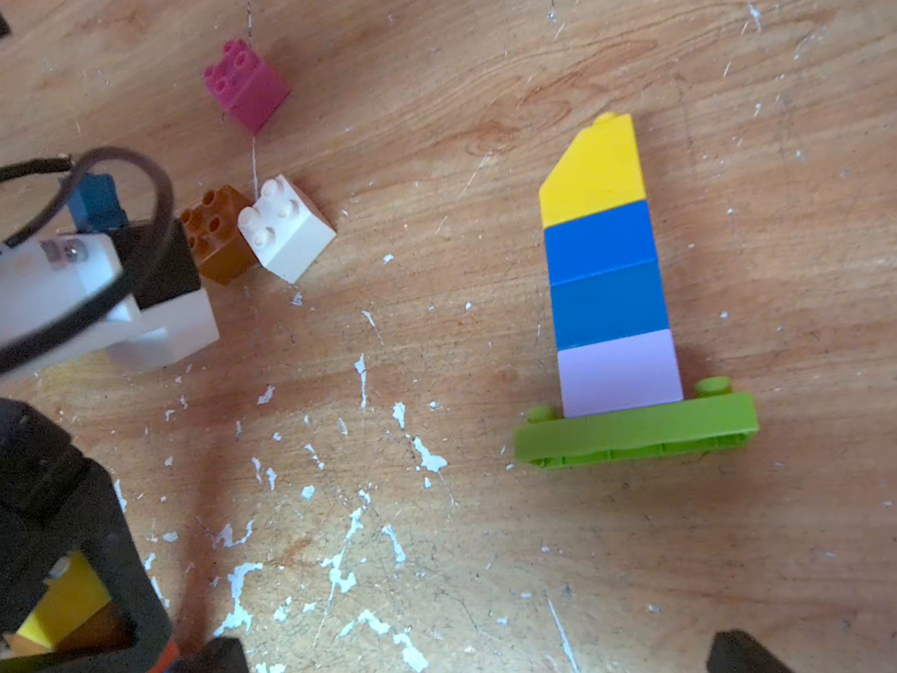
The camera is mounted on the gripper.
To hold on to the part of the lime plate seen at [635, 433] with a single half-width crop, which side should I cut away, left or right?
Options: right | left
left

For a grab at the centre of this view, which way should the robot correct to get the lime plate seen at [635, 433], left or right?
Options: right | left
right

